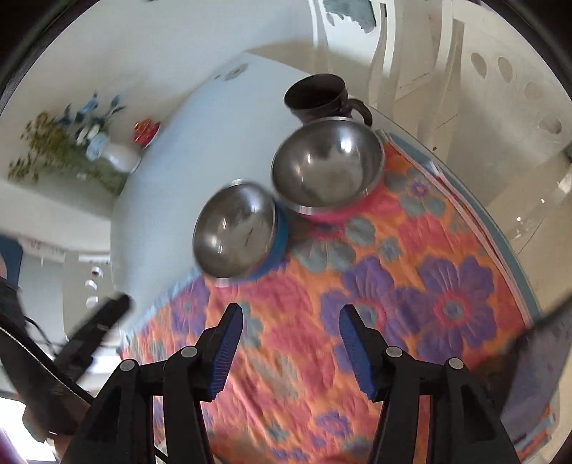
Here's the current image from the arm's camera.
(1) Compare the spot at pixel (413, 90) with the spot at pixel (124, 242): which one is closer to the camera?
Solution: spot at pixel (413, 90)
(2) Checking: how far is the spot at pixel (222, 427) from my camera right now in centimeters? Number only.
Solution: 25.3
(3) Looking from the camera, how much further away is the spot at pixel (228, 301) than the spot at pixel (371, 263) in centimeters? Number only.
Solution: 7.1
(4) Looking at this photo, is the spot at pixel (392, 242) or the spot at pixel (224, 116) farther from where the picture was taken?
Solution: spot at pixel (224, 116)
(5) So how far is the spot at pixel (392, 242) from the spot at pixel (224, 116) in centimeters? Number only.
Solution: 45.1
